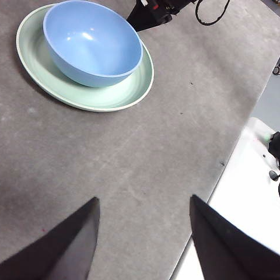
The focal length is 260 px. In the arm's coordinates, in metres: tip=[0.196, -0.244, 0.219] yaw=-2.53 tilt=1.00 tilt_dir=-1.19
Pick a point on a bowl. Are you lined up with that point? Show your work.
Bowl: pixel (91, 41)
Going straight down, the gripper lands at: (82, 269)
Error right in the image ≈ -0.034 m, ignoring height (the point only appears right of the landing spot because of the viewpoint)
Error up in the image ≈ 0.324 m
Image right, in the arm's axes = (cos(yaw), sin(yaw)) = (cos(-2.53), sin(-2.53)) = (-0.819, -0.574)
Image up, in the arm's axes = (-sin(yaw), cos(yaw)) = (0.574, -0.819)
Move = error right × image right + error up × image up = -0.034 × (-0.819, -0.574) + 0.324 × (0.574, -0.819) = (0.214, -0.246) m
Goal = tip + move = (0.196, -0.244) + (0.214, -0.246) = (0.410, -0.490) m
Distance to move = √(0.214² + (-0.246)²) = 0.326 m
Lined up (within 0.02 m)? 0.326 ≥ 0.02, so no
